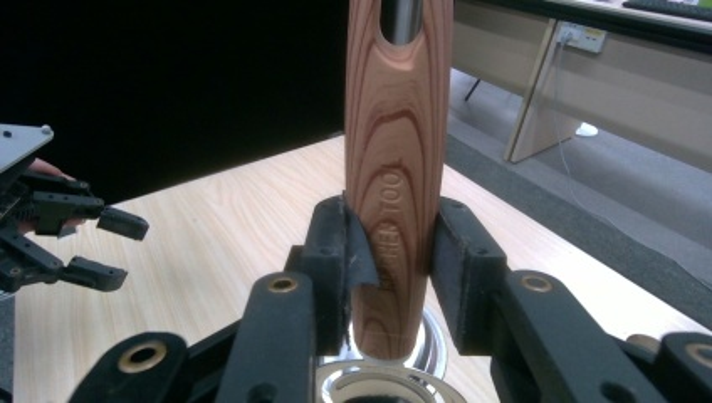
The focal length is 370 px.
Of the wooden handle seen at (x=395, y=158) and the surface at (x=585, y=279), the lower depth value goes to the wooden handle seen at (x=395, y=158).
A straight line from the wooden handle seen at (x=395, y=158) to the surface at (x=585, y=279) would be 45.7cm long.
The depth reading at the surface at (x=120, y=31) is 94.0cm.
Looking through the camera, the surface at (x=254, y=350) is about 5.3cm away.
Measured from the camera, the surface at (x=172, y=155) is 121.2cm away.
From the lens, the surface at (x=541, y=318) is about 6.0cm away.
